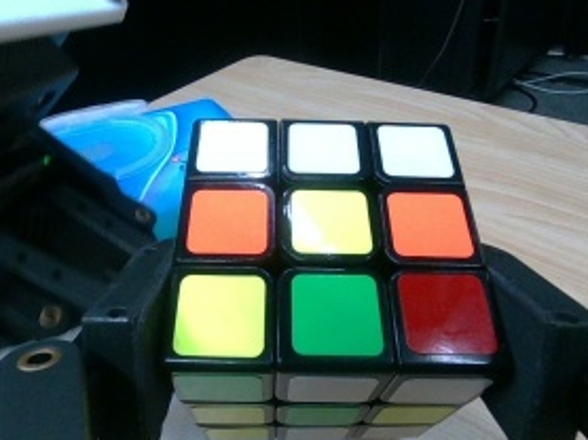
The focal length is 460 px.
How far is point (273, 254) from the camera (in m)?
0.07
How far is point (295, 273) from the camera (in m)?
0.07
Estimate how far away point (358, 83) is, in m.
0.50
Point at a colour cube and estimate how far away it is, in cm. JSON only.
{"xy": [337, 337], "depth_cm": 6.8}
